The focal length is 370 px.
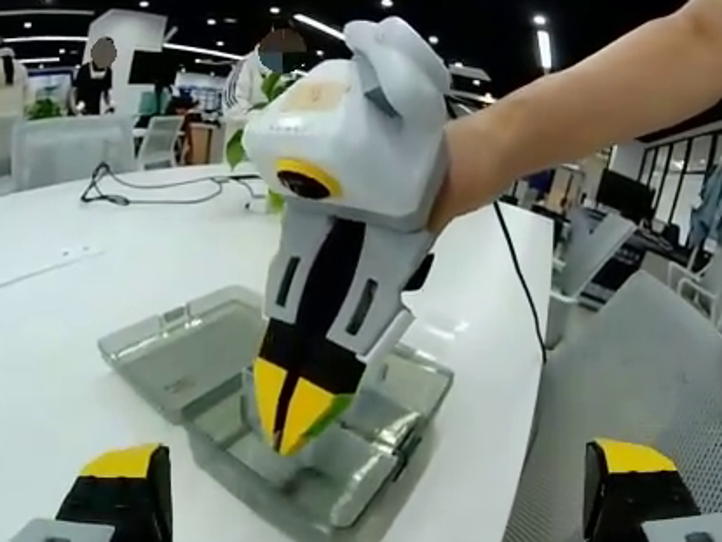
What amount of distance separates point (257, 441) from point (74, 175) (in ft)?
3.625

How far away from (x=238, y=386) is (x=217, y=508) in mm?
82

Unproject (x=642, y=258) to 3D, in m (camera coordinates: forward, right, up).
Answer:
(2.216, 2.155, 0.121)

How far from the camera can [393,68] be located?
111mm

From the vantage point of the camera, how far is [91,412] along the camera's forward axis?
0.656 ft

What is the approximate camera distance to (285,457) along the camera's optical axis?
21.5cm

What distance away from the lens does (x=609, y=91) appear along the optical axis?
16.4 cm

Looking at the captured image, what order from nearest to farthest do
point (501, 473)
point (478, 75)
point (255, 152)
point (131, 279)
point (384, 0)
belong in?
point (255, 152) < point (501, 473) < point (131, 279) < point (384, 0) < point (478, 75)

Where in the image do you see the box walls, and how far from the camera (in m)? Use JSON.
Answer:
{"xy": [333, 508], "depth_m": 0.185}

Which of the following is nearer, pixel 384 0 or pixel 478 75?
pixel 384 0

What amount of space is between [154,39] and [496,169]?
605.2 centimetres

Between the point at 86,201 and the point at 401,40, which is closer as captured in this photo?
the point at 401,40

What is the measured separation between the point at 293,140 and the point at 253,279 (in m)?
0.354

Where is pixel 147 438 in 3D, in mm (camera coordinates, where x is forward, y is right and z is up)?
(199, -146, -111)

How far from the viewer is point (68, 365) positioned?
233 mm

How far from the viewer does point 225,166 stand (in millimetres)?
1234

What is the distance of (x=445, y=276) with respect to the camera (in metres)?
0.589

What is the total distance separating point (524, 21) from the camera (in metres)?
3.365
